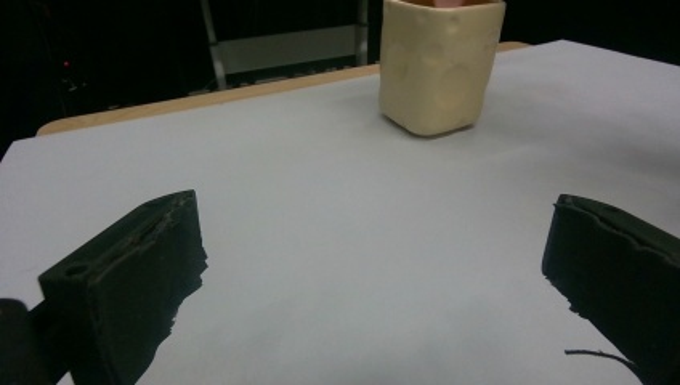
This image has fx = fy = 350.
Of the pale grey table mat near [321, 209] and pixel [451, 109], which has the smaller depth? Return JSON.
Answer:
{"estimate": "pale grey table mat near [321, 209]"}
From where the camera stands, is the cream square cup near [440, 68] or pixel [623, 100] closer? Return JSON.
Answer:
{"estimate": "cream square cup near [440, 68]"}
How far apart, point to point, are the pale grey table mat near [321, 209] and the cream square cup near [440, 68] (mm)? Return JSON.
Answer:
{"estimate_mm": 152}
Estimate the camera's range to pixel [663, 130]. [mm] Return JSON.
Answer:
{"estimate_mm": 337}
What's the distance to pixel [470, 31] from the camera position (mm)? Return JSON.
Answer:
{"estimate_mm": 275}
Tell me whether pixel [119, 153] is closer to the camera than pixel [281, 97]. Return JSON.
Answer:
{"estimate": true}
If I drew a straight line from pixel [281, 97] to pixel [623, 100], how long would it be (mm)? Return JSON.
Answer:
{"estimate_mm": 397}
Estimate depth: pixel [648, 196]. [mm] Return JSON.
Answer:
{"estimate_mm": 256}
